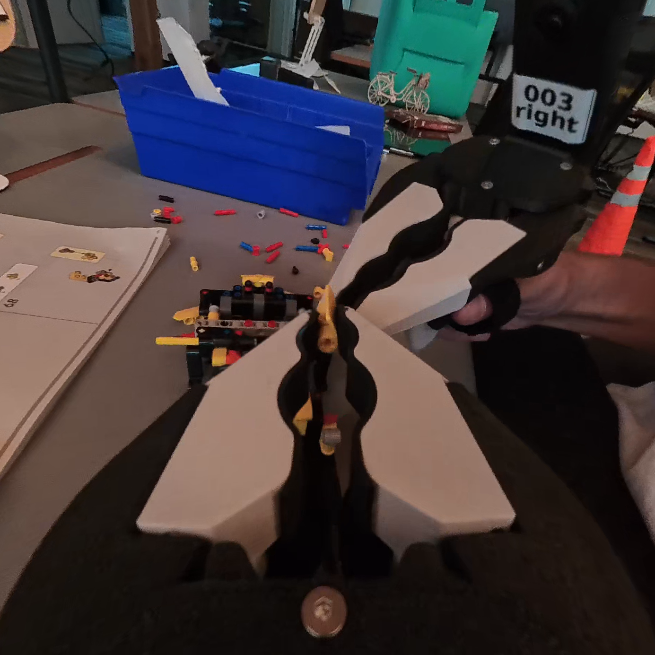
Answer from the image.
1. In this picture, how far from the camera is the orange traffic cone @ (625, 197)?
About 1.765 meters.
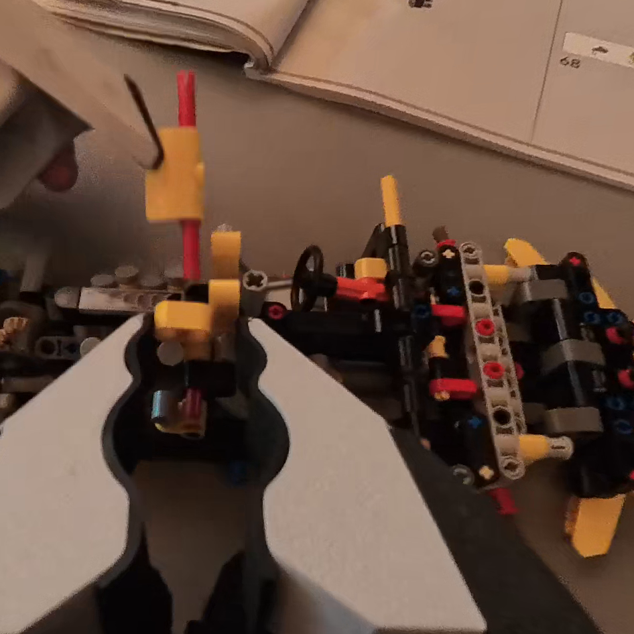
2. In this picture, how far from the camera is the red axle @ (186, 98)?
About 0.150 meters.
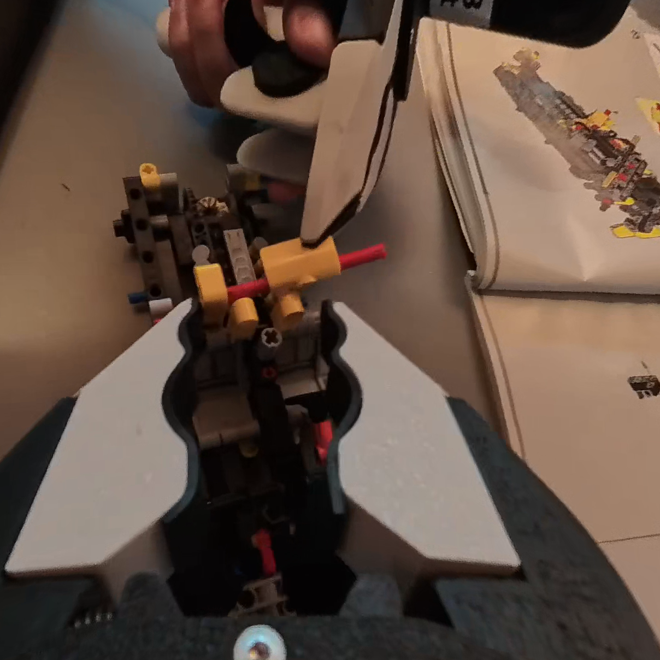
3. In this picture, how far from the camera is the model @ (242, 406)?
About 0.159 meters.
